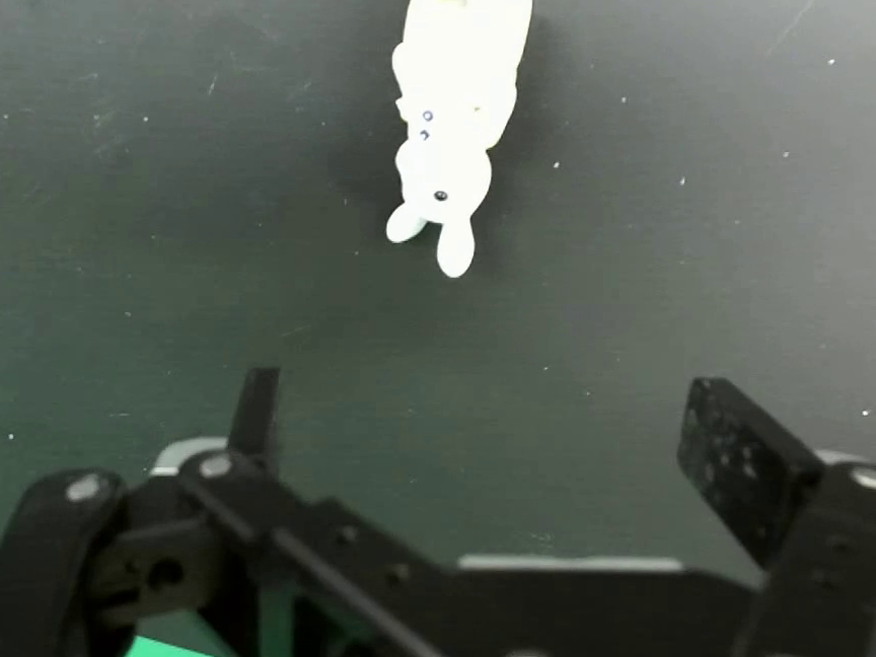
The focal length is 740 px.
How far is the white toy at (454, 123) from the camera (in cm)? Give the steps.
Real span ≈ 3.5 cm
Endpoints: (398, 108), (500, 136)
Apparent span = √((500 - 398)² + (136 - 108)²) = 106 px
Distance from the camera = focal length × real span / apparent span = 740 × 3.5 / 106 = 24.4 cm
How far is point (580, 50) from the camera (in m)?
0.25
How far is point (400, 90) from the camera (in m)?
0.26
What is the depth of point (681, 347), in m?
0.30
